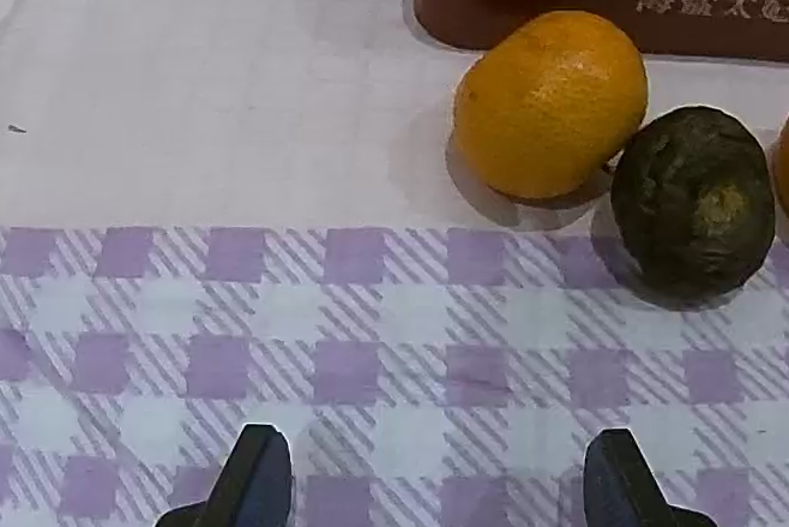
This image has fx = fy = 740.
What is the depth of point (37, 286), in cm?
14.8
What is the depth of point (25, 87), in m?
0.173
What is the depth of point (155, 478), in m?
0.131
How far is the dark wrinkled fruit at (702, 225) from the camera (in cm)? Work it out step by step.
Real size ≈ 3.8 cm
Endpoints: (665, 114), (724, 291)
Size in the image = √((724 - 665)² + (291 - 114)²) = 187 px
Depth = focal length × real size / size in the image = 740 × 3.8 / 187 = 15.0 cm
